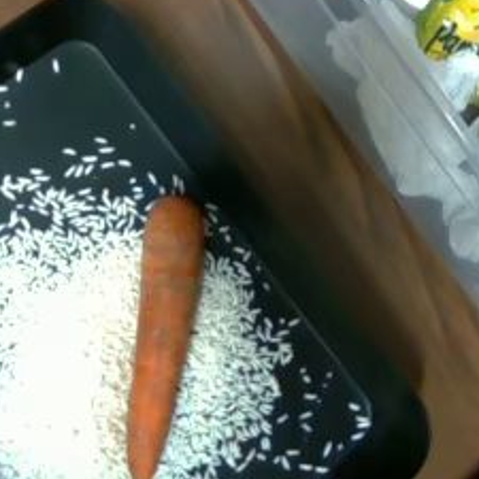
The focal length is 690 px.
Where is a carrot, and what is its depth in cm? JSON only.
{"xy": [173, 235], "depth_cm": 31.1}
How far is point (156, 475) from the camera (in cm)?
32.2
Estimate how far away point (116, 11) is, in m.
0.32
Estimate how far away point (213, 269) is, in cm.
33.8
